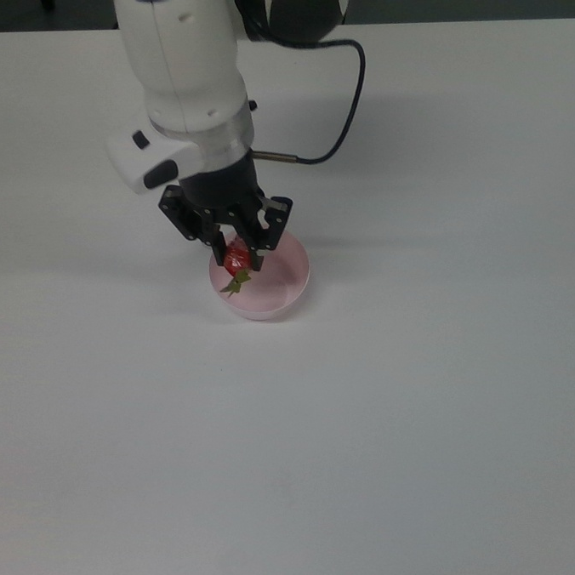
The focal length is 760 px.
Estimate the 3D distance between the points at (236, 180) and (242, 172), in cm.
1.0
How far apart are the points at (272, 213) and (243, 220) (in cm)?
3.2
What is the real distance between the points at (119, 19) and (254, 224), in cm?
26.6
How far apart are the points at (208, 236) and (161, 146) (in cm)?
16.9
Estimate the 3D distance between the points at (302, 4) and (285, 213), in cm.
20.3
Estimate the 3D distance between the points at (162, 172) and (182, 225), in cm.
14.6
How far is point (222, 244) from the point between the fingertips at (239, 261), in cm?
2.7
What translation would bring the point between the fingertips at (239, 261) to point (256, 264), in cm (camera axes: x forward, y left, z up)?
-1.8, -2.0, -0.5
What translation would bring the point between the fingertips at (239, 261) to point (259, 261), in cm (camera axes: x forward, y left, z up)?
-1.9, -2.4, -0.1
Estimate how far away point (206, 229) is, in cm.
77.4
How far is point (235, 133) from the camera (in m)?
0.646
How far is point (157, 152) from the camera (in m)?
0.635
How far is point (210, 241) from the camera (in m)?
0.799
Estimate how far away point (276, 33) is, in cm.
64.3
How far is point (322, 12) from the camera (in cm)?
62.1
